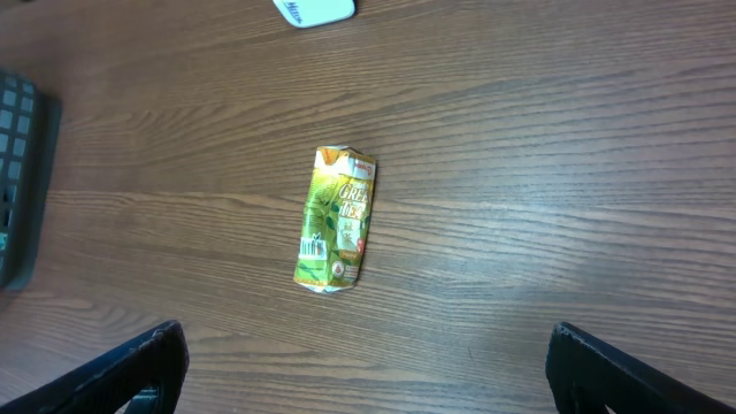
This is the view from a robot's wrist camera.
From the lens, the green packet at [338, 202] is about 35.4 centimetres away.
